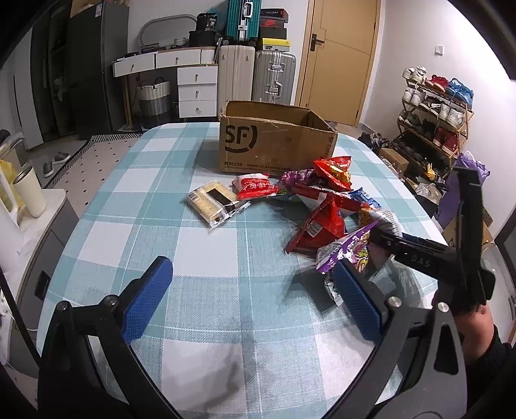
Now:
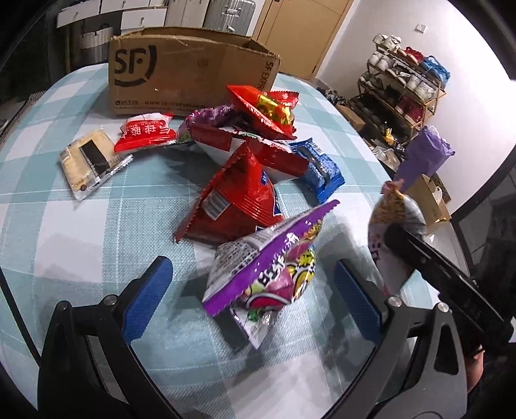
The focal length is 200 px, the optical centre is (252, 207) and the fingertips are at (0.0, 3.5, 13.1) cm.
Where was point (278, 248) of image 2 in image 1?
[347, 243]
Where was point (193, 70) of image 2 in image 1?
[281, 144]
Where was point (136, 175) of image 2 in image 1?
[252, 215]
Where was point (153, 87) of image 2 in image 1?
[254, 155]
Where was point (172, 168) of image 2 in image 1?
[276, 211]
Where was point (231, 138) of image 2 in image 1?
[318, 192]
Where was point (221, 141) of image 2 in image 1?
[313, 194]
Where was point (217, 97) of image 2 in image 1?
[298, 163]
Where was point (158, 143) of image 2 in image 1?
[266, 194]
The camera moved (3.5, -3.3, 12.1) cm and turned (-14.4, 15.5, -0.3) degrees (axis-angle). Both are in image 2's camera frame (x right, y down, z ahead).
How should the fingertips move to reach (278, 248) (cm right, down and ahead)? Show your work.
Match in image 1: (347, 243)
Lens distortion: too large to triangulate
Depth ≈ 11.5 cm
Right of the camera = (x - centre x) · depth / focal length = (278 - 252) · 11.5 / 200 = 1.5 cm
Down from the camera = (y - centre y) · depth / focal length = (248 - 207) · 11.5 / 200 = 2.4 cm
From the fingertips = (right, down, depth) - fingertips = (1.5, 2.4, 11.5) - (0.0, 3.5, 13.1) = (1.5, -1.1, -1.6) cm
Between the fingers? maybe
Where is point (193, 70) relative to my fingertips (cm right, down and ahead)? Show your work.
Match in image 1: (281, 144)
Lens distortion: too large to triangulate
Depth ≈ 19.6 cm
Right of the camera ≈ -7.3 cm
Down from the camera ≈ -16.8 cm
From the fingertips = (right, down, depth) - fingertips = (-7.3, -16.8, 19.6) - (0.0, 3.5, 13.1) = (-7.3, -20.3, 6.5) cm
Between the fingers? no
